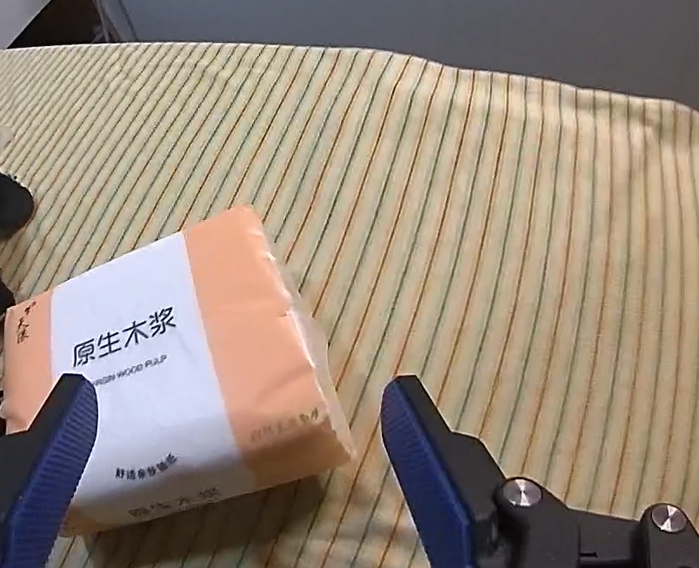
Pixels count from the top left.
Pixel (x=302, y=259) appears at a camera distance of 8.6 in.
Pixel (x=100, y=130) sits 10.7 in from the camera.
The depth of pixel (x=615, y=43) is 21.4 in.
